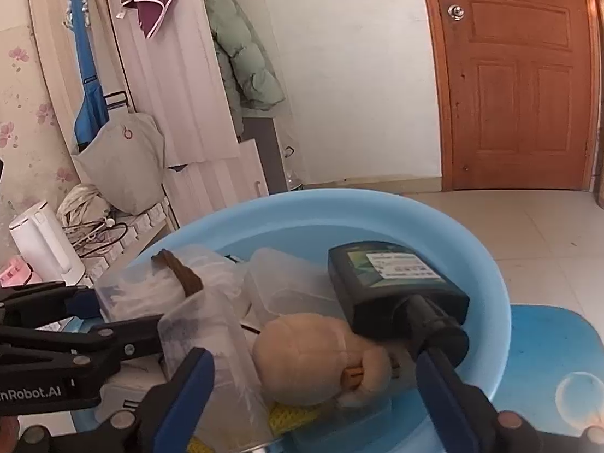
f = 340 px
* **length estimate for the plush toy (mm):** 61
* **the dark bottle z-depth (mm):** 152
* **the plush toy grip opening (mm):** 39
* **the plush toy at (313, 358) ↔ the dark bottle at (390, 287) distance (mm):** 48
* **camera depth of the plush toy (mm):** 136
